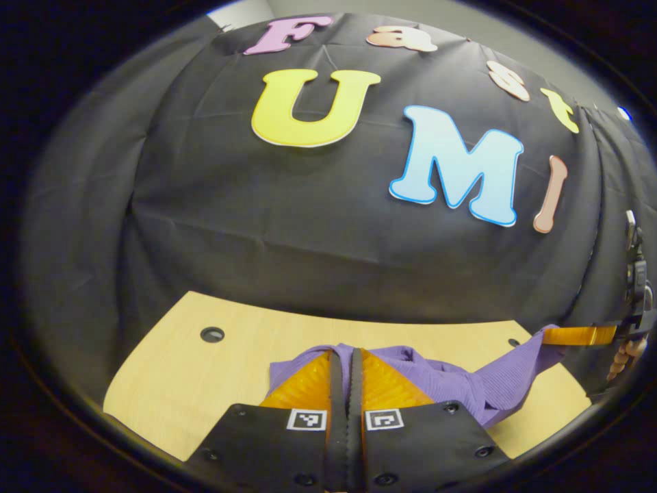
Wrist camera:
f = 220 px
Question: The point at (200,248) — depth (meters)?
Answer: 0.623 m

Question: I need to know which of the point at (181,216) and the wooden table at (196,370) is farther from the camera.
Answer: the point at (181,216)

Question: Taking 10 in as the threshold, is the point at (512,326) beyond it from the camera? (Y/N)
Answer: Y

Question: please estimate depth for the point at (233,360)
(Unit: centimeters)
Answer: 36.4 cm

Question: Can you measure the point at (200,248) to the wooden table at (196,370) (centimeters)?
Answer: 44.2 cm

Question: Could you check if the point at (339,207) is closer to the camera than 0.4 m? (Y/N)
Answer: N

